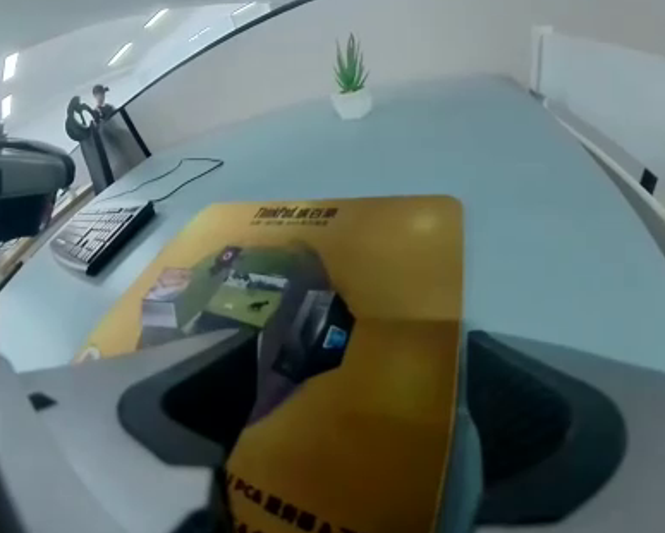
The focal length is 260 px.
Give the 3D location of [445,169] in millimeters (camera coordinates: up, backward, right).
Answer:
(84, -204, 101)

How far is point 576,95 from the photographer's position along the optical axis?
191 mm

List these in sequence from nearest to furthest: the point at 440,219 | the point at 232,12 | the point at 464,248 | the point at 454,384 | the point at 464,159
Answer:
the point at 454,384 → the point at 464,248 → the point at 440,219 → the point at 464,159 → the point at 232,12

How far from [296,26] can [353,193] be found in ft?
1.767

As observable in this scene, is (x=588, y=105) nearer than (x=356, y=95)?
Yes

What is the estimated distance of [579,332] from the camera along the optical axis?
9.1cm

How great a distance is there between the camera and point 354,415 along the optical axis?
0.109 m

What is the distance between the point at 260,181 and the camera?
0.308 metres

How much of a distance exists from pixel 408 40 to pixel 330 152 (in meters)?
0.371

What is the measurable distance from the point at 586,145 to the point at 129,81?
7937 mm

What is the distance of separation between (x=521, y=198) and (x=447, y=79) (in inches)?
16.77

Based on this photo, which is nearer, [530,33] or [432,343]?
[432,343]

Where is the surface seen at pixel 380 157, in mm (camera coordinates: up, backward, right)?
(116, -255, 51)

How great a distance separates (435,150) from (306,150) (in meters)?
0.183

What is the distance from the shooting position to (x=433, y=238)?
0.514ft

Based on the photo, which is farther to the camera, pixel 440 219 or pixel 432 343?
pixel 440 219

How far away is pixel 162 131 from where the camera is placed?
0.836 metres

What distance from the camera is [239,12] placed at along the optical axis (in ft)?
11.201

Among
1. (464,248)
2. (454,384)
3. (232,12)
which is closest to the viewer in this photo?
(454,384)

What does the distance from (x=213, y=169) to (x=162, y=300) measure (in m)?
0.293

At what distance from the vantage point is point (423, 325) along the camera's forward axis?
0.124m

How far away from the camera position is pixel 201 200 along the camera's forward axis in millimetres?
329

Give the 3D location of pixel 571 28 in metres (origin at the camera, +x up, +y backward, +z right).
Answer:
(0.440, -0.237, 0.474)
